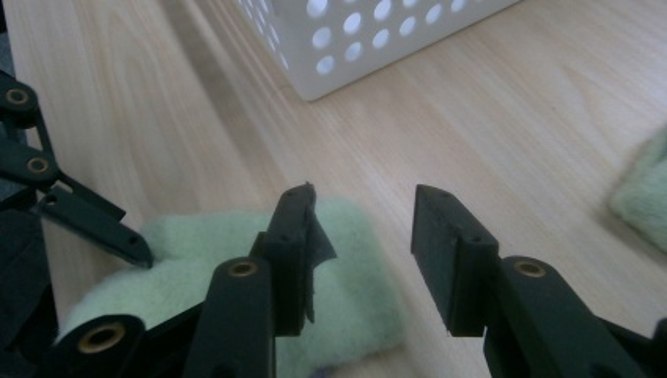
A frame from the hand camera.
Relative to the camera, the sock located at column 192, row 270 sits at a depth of 0.11m.
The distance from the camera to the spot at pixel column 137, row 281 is 0.12m.
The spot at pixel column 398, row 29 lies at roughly 0.16m from the camera.
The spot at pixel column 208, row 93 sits 0.19m from the camera.
